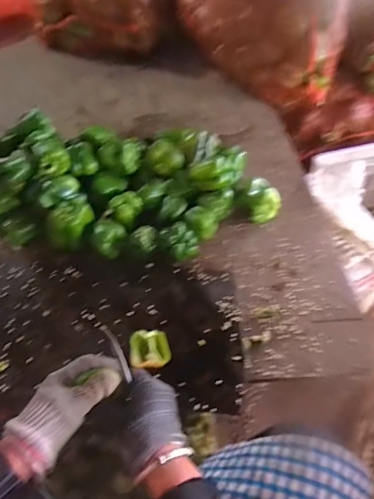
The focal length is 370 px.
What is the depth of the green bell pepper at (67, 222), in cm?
75.7
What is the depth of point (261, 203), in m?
0.781
